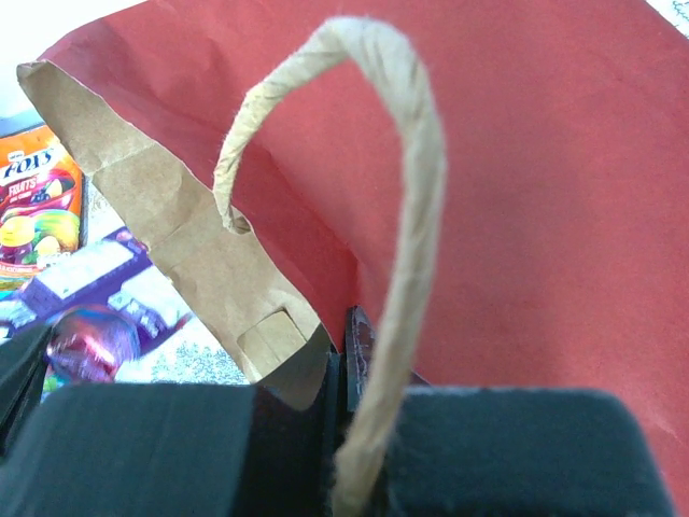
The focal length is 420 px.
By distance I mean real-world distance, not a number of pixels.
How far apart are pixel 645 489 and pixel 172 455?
0.112ft

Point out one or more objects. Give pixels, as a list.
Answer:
- string handle [409, 248]

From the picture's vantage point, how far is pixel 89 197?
1.363 feet

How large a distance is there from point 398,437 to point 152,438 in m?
0.019

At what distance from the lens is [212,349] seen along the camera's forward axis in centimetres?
36.6

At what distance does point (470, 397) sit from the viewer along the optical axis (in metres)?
0.034

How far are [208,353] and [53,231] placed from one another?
202 millimetres

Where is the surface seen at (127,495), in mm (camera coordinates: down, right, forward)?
(17, -15, 30)

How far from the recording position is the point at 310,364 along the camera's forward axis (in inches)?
3.64

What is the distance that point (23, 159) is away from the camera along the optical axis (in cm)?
44.9

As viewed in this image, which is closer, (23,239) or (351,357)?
(351,357)

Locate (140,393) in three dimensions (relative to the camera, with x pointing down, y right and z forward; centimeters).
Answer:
(1.1, -1.7, 3.5)

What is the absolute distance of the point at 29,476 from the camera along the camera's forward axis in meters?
0.031

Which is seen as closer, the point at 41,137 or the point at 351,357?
the point at 351,357

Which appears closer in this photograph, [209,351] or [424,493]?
[424,493]

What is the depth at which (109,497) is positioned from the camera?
0.030m

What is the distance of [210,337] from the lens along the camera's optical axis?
1.209 ft
